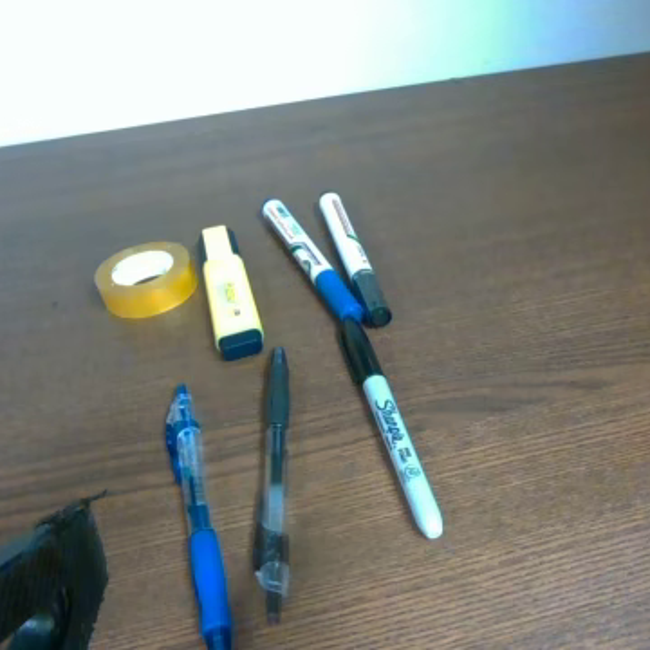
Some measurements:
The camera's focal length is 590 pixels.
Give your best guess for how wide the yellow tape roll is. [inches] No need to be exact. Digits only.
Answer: 2
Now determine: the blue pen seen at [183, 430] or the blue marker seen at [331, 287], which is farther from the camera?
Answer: blue marker
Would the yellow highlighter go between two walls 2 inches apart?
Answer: yep
